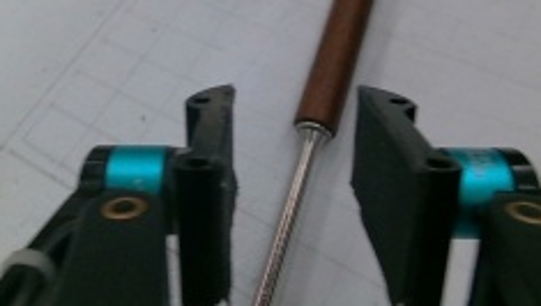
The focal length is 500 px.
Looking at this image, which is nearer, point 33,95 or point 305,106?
point 305,106

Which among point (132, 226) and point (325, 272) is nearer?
point (132, 226)

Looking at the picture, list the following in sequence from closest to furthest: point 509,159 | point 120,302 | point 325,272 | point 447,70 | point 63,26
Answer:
point 120,302
point 509,159
point 325,272
point 447,70
point 63,26

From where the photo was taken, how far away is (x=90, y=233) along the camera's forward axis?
0.212 ft

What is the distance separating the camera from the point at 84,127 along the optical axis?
212 millimetres

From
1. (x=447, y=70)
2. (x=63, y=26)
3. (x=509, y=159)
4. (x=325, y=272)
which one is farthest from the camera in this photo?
(x=63, y=26)

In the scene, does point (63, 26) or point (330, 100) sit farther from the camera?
point (63, 26)

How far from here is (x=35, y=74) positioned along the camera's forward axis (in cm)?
22.6

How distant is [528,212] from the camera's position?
0.224ft

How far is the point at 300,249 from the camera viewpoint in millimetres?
183

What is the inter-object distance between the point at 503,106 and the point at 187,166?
163 millimetres

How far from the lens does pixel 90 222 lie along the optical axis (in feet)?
0.22

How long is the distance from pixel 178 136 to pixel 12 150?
0.07 m

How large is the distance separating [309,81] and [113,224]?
0.14 metres

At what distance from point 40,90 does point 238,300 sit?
0.428ft

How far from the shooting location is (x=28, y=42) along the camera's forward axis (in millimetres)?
234

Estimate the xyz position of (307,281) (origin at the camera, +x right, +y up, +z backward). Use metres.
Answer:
(0.012, -0.044, -0.179)

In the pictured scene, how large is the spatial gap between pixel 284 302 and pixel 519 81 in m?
0.13

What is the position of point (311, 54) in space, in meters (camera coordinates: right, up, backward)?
(0.018, 0.043, -0.217)

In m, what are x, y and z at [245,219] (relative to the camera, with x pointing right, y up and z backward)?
(-0.010, -0.025, -0.190)

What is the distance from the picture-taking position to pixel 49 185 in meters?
0.20

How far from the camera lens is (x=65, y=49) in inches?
9.08

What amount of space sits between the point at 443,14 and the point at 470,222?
6.64 inches
